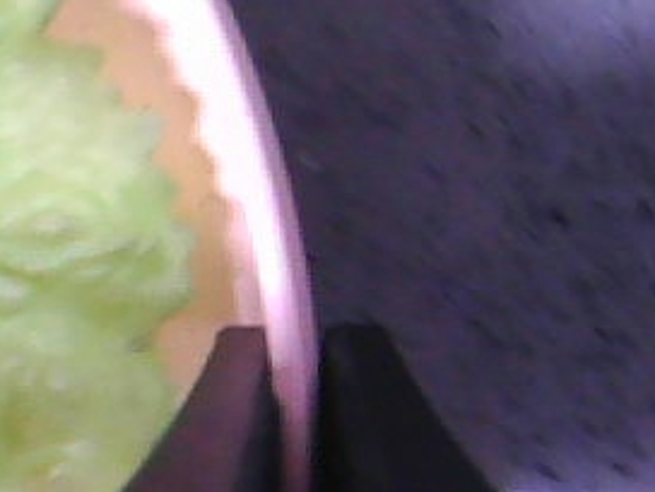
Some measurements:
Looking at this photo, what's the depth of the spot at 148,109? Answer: 132 millimetres.
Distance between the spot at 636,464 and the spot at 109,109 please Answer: 84 millimetres.
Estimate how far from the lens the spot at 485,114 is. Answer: 164 millimetres.
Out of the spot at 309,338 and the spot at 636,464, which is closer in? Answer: The spot at 309,338.
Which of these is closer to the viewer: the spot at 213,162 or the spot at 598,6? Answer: The spot at 213,162.
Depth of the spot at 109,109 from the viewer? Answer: 134 millimetres.
